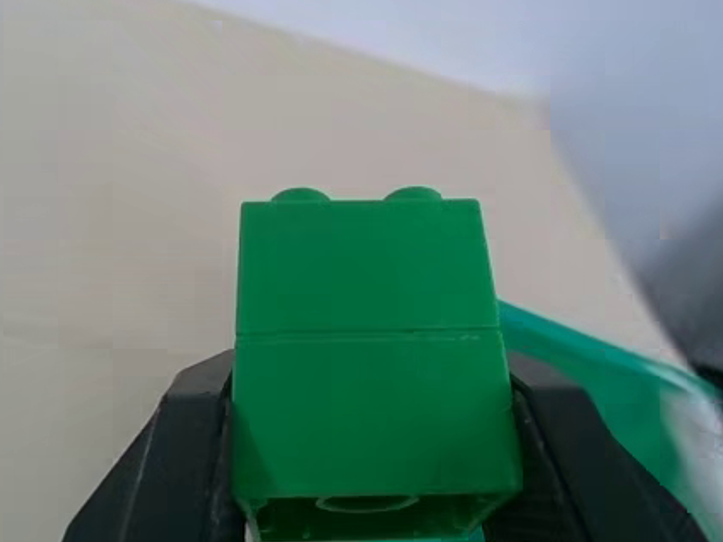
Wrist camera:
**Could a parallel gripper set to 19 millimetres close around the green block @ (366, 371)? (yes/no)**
No

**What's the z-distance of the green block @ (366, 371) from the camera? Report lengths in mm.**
77 millimetres

